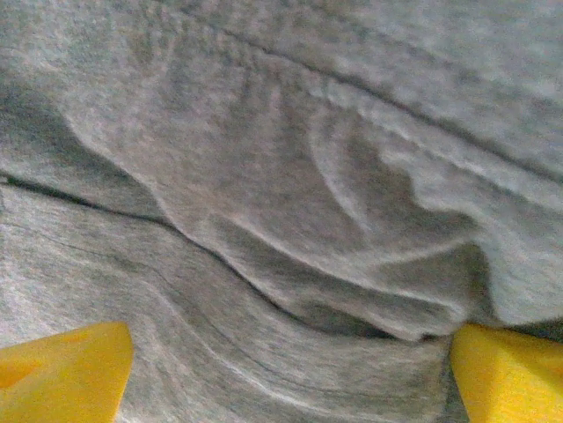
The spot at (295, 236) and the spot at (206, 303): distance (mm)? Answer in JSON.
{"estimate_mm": 47}
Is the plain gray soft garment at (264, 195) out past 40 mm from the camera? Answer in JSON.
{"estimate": true}
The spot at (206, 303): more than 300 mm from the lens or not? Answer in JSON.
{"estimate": false}
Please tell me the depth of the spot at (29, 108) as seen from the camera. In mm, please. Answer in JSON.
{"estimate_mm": 119}
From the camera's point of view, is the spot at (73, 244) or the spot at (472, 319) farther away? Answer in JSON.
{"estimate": "spot at (73, 244)"}
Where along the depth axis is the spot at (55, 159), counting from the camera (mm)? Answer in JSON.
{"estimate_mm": 120}
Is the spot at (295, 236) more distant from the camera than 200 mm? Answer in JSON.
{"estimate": false}
